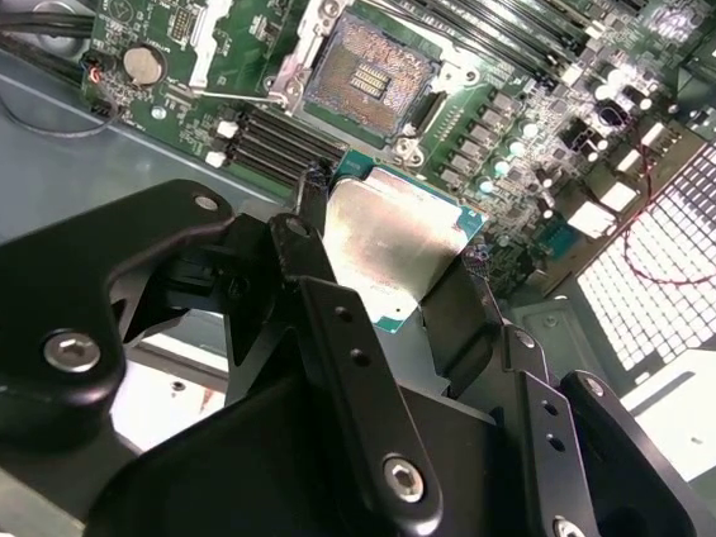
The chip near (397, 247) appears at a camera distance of 15cm.
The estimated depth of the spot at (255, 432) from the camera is 7cm.
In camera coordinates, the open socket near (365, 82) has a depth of 27cm.
